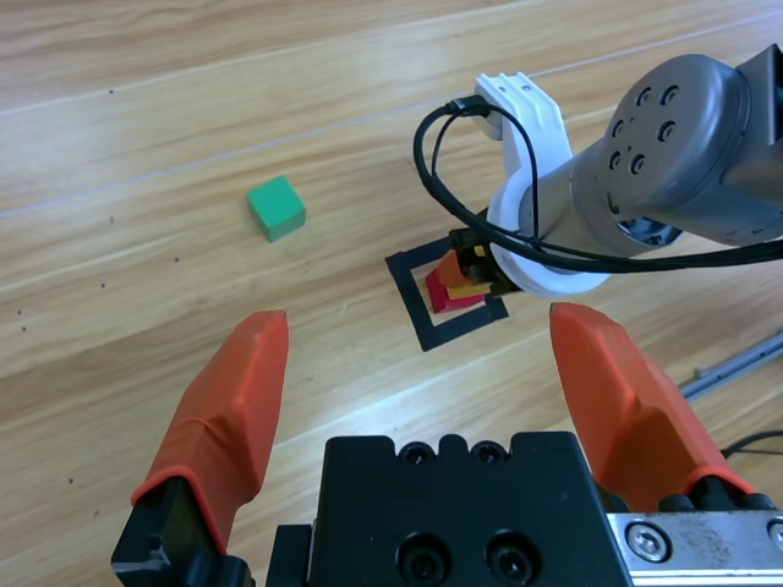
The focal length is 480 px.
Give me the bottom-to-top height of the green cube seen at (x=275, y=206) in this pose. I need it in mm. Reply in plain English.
It's 41 mm tall.
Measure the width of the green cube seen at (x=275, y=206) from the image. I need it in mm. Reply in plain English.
Around 44 mm, I'd say.
